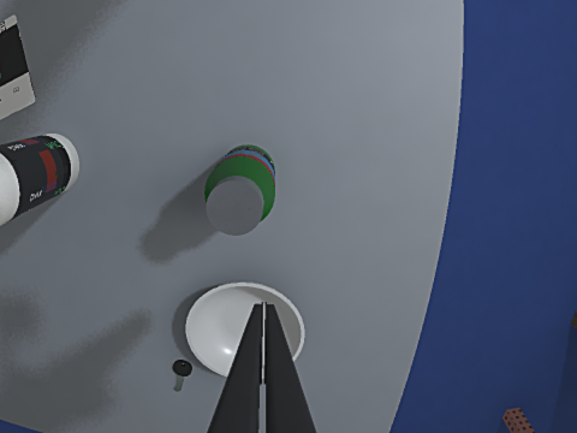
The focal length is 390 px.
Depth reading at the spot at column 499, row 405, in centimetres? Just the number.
160.6

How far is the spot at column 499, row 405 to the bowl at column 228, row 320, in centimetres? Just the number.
189.2

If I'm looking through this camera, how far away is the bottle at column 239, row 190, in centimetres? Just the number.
20.0

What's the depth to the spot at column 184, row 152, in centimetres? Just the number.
29.3

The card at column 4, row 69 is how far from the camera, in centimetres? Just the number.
26.2

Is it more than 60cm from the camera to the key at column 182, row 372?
nope

